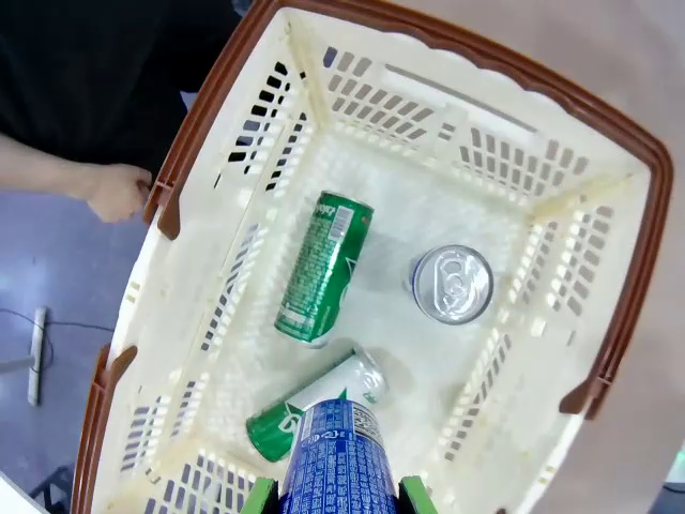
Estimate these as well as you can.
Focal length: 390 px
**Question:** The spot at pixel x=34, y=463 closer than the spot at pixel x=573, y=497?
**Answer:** no

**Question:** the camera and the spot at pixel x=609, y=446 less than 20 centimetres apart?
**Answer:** no

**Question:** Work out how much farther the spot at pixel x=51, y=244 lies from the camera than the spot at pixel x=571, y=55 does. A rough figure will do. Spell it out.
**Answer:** seventy centimetres

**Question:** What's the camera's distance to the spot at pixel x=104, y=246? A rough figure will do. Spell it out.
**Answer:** ninety-nine centimetres

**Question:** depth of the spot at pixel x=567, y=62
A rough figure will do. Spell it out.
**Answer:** thirty centimetres

